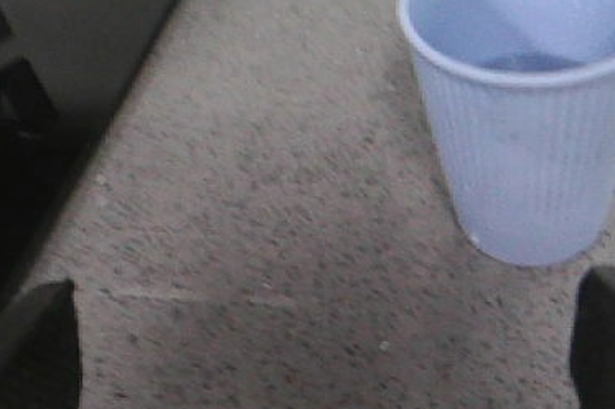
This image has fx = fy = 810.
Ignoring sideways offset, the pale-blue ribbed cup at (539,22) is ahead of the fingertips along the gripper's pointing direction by 18.2 centimetres.
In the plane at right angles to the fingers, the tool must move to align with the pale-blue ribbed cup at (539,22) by 7.6 centimetres to the right and 0.0 centimetres up.
